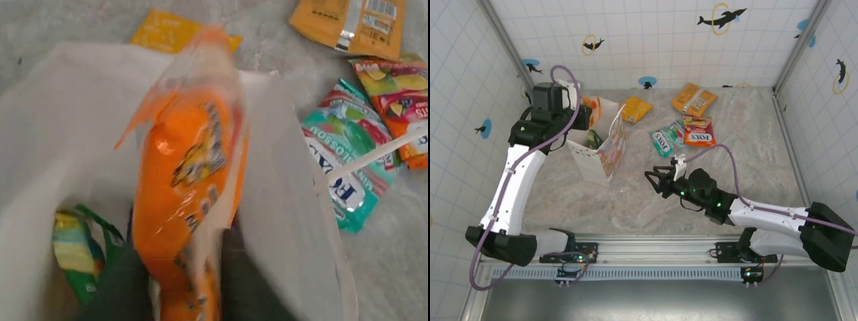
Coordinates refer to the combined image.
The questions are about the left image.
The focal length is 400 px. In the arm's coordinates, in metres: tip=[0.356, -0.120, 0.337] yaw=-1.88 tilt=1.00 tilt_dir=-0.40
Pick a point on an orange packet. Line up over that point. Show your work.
Orange packet: pixel (185, 162)
Where the gripper would land: (184, 251)
Error right in the image ≈ -0.004 m
Error up in the image ≈ 0.009 m
Image right, in the arm's axes = (cos(yaw), sin(yaw)) = (cos(-1.88), sin(-1.88)) = (-0.304, -0.953)
Image up, in the arm's axes = (-sin(yaw), cos(yaw)) = (0.953, -0.304)
Move = error right × image right + error up × image up = -0.004 × (-0.304, -0.953) + 0.009 × (0.953, -0.304) = (0.010, 0.001) m
Target = tip + move = (0.356, -0.120) + (0.010, 0.001) = (0.366, -0.119) m
Length of the move = √(0.010² + 0.001²) = 0.010 m
Lined up before the move (within 0.02 m)? 0.010 < 0.02, so yes
